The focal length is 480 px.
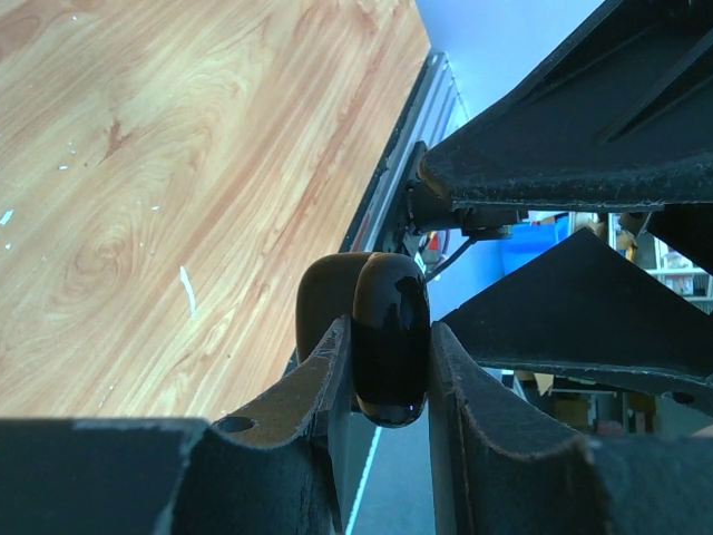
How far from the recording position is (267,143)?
0.39 meters

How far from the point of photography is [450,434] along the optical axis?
91mm

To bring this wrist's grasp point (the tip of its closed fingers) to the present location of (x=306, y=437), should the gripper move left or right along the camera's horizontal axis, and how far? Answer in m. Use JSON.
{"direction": "left", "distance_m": 0.018}

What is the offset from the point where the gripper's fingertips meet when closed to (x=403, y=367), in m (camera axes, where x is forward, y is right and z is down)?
(-0.015, 0.002, 0.009)

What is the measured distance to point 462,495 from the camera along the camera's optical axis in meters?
0.08

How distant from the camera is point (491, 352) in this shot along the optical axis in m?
0.14

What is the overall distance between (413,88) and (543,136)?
59.6 centimetres

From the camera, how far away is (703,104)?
9.2 cm

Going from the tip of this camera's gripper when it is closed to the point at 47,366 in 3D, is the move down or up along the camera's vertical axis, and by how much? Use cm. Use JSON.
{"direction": "down", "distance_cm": 3.0}

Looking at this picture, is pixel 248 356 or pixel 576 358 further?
pixel 248 356

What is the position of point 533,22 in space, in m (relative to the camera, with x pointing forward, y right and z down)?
(0.673, 0.255, -0.352)

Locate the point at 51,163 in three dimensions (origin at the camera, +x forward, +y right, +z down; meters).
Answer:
(0.256, -0.153, -0.053)

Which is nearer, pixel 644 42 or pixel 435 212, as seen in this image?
pixel 644 42

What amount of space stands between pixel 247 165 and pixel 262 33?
0.372 feet

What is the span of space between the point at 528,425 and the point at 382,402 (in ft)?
0.22

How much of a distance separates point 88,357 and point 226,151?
0.17 meters

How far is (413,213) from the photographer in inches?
22.73

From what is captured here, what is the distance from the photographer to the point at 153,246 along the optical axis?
301mm

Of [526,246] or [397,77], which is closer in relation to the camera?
[397,77]

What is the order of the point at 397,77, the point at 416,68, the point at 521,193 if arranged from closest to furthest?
the point at 521,193 → the point at 397,77 → the point at 416,68

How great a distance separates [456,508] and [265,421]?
1.45 inches

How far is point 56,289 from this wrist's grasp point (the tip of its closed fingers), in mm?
193

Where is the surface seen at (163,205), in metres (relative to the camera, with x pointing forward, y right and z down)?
(0.309, -0.119, -0.038)

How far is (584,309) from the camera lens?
5.91 inches

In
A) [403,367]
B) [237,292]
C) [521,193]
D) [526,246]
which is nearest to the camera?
[521,193]

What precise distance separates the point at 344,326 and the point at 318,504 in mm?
67

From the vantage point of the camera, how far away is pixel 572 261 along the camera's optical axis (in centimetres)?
16.3
